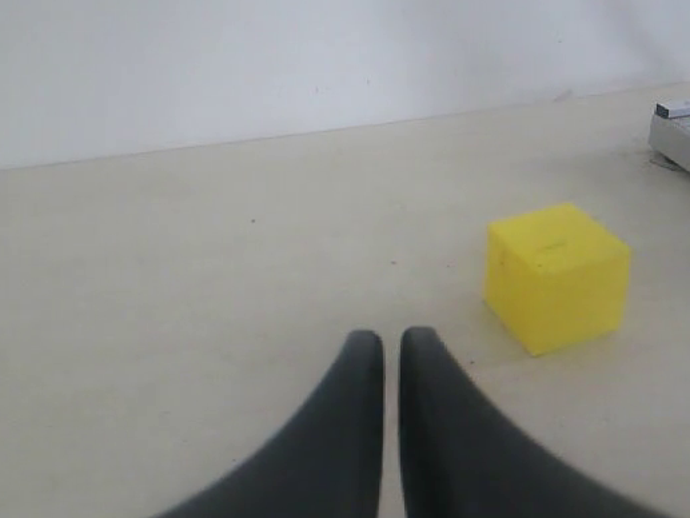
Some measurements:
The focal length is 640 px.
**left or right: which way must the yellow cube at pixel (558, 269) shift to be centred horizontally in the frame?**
left

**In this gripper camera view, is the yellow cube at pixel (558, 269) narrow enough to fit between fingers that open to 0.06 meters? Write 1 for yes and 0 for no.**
0

